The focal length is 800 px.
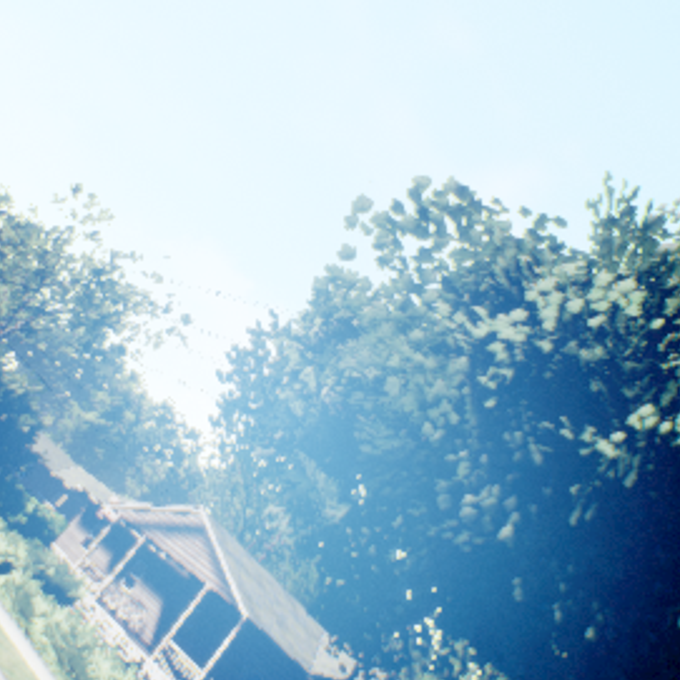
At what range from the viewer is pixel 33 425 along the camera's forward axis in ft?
143

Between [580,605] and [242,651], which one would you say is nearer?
[580,605]

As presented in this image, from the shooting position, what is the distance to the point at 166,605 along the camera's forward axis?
38.2 metres

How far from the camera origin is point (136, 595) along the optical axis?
130ft

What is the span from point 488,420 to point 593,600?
3.74 meters

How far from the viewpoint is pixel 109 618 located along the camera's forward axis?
32.0m

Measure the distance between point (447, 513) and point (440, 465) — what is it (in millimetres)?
1670

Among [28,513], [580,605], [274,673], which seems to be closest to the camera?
[580,605]

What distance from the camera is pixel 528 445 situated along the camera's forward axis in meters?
14.9

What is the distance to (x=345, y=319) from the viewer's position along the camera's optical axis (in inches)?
915

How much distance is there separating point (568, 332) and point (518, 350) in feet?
3.62

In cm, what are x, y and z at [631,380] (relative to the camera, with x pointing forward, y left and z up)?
(1366, -454, -62)

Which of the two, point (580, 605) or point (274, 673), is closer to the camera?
point (580, 605)

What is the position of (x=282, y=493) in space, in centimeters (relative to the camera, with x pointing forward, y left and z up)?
(2069, 160, -390)

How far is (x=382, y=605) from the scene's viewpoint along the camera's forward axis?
20.6 meters

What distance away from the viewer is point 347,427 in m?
22.3

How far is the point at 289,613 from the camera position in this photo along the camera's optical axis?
3468cm

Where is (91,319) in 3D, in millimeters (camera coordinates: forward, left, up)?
(60193, 19486, 1544)

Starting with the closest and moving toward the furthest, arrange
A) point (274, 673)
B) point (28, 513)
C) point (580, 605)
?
point (580, 605) < point (274, 673) < point (28, 513)

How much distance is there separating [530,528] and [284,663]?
22.2m

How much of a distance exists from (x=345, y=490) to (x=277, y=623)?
1232 cm

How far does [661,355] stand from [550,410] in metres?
3.50
